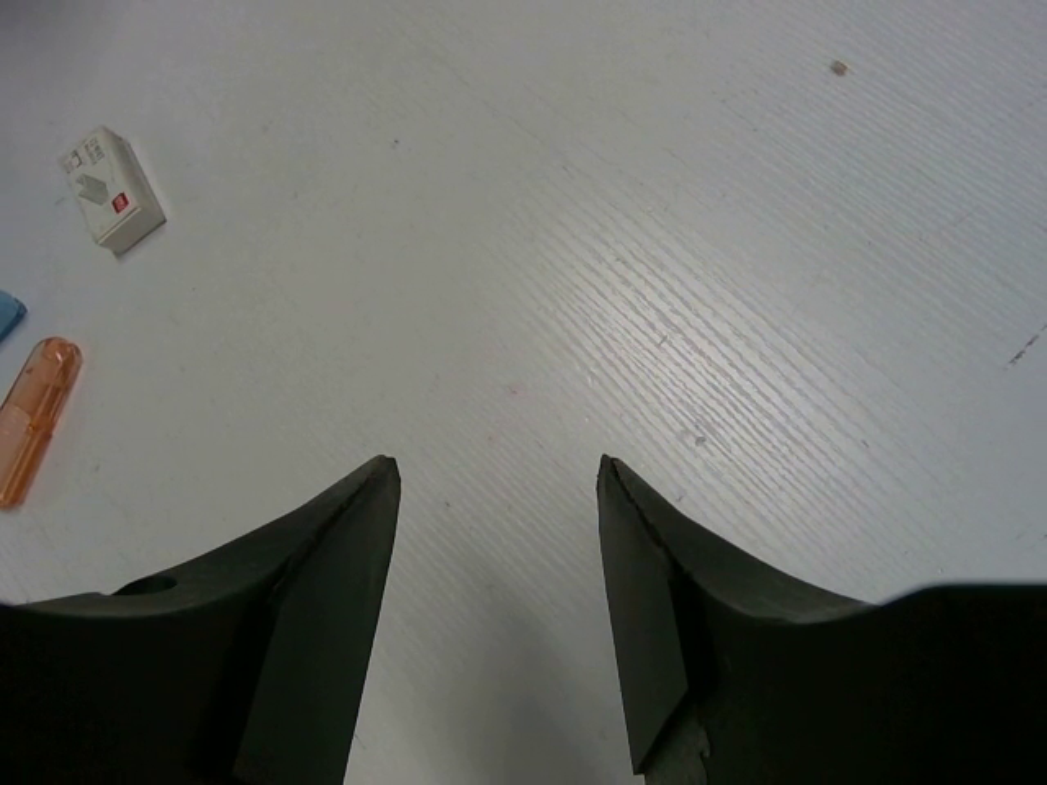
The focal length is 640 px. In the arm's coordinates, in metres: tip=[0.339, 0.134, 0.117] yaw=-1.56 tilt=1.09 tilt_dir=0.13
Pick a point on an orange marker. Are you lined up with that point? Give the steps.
Orange marker: at (30, 409)
Going straight down, the gripper lands at: (564, 496)
Offset right in the image ≈ -0.257 m
Offset up in the image ≈ 0.040 m
Image right, in the arm's axes = (cos(yaw), sin(yaw)) = (cos(-1.56), sin(-1.56)) = (0.011, -1.000)
Image up, in the arm's axes = (-sin(yaw), cos(yaw)) = (1.000, 0.011)
Move = offset right · image right + offset up · image up = -0.257 · (0.011, -1.000) + 0.040 · (1.000, 0.011) = (0.037, 0.257) m
Target = tip + move = (0.339, 0.134) + (0.037, 0.257) = (0.376, 0.391) m
Distance to move = √(0.037² + 0.257²) = 0.260 m
Lined up (within 0.02 m)? 0.260 ≥ 0.02, so no
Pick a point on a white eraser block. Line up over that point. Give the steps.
White eraser block: at (121, 211)
Going straight down, the gripper lands at: (564, 496)
Offset right in the image ≈ -0.209 m
Offset up in the image ≈ 0.131 m
Image right, in the arm's axes = (cos(yaw), sin(yaw)) = (cos(-1.56), sin(-1.56)) = (0.011, -1.000)
Image up, in the arm's axes = (-sin(yaw), cos(yaw)) = (1.000, 0.011)
Move = offset right · image right + offset up · image up = -0.209 · (0.011, -1.000) + 0.131 · (1.000, 0.011) = (0.129, 0.210) m
Target = tip + move = (0.339, 0.134) + (0.129, 0.210) = (0.468, 0.344) m
Distance to move = √(0.129² + 0.210²) = 0.246 m
Lined up already (within 0.02 m)? 0.246 ≥ 0.02, so no
